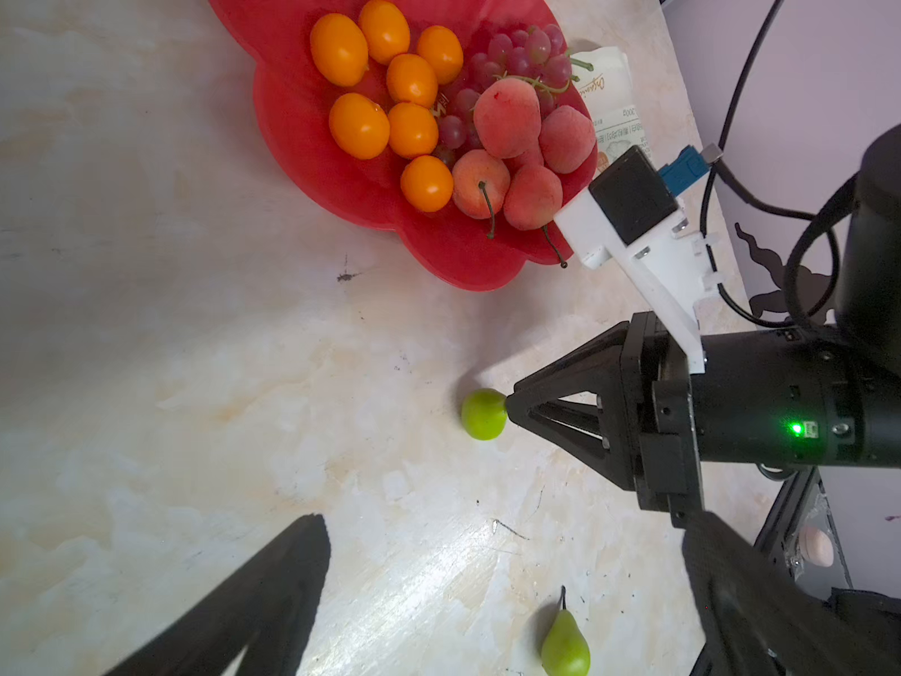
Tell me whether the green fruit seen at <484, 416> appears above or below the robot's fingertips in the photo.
Above.
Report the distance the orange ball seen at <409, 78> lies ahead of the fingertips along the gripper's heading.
8.5 inches.
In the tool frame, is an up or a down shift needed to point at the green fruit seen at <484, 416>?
Down.
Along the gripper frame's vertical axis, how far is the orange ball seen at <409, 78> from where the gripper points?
Up by 4.3 inches.
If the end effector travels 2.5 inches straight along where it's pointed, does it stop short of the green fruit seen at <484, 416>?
Yes.
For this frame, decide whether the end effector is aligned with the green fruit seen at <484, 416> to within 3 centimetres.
No.
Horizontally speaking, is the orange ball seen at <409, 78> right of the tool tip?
No.
